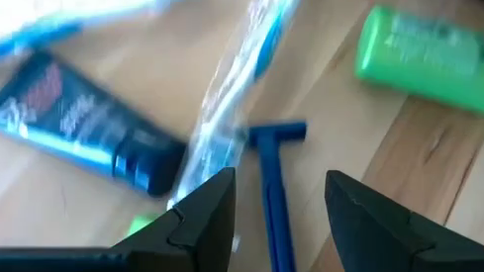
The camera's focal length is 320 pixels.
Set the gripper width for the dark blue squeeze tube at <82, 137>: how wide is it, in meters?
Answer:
Roughly 0.034 meters.
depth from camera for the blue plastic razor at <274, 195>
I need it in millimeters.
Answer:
Approximately 142 millimeters.
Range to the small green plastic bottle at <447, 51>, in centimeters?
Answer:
It's 14.6 centimeters away.
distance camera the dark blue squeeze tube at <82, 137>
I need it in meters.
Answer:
Around 0.138 meters.
